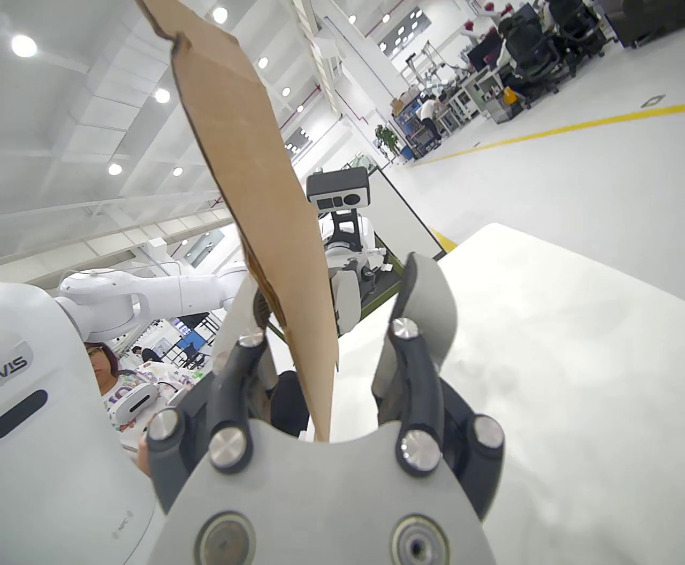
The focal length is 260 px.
Say which is nearer to the lens: the spot at pixel [561, 325] or the spot at pixel [69, 132].
The spot at pixel [561, 325].
Quick sanity check: the spot at pixel [503, 117] more than 700 centimetres out from the camera? (Y/N)
N.
Which has more distance from the camera: the spot at pixel [525, 520] or the spot at pixel [62, 182]?
The spot at pixel [62, 182].
What distance is there between the spot at pixel [62, 182] and the spot at pixel [463, 481]?
623 centimetres.
Depth of the spot at pixel [127, 24] from the viewer?
304 centimetres.
does the spot at pixel [463, 481] sit further than 10 centimetres away from the lens
(Y/N)
N.
What's the distance between the spot at pixel [127, 24] and the spot at pixel [525, 520]?
543 centimetres.
